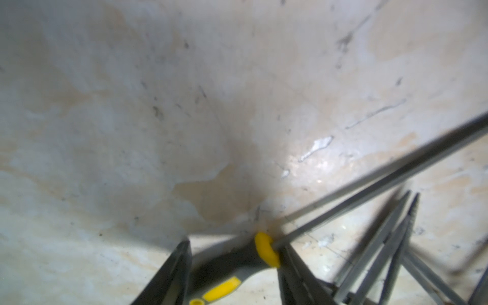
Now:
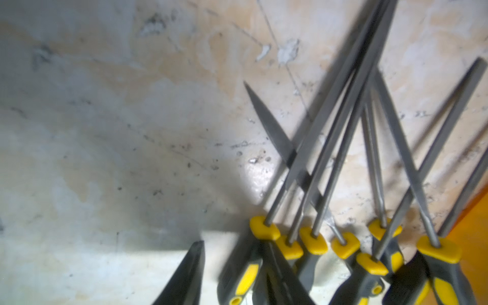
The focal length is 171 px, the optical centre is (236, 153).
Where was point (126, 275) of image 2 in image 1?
out of view
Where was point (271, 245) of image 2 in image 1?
moved
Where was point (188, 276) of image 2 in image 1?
on the gripper
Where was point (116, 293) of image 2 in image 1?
out of view
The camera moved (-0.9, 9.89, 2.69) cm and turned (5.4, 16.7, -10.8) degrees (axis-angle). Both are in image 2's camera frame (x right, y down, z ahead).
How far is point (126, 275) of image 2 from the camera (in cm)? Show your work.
Match in image 1: out of view, so can't triangulate
Depth ≈ 9.8 cm
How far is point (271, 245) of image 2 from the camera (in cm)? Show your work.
Match in image 1: it moved, so can't triangulate
Depth ≈ 8.7 cm
